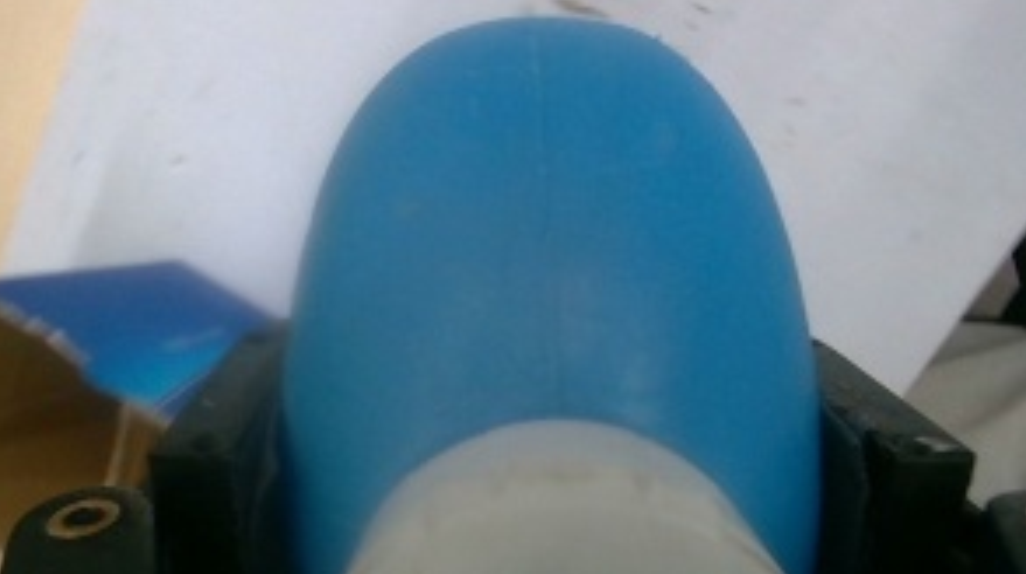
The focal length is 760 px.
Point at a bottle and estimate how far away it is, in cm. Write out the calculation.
Location: (548, 278)
Edges: (286, 412), (814, 383)
Size in the image = √((814 - 286)² + (412 - 383)²) = 529 px
Actual size ≈ 5.9 cm
Depth = focal length · actual size / size in the image = 760 · 5.9 / 529 = 8.5 cm
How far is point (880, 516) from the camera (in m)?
0.074
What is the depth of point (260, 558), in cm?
8.0
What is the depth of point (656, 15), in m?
0.374
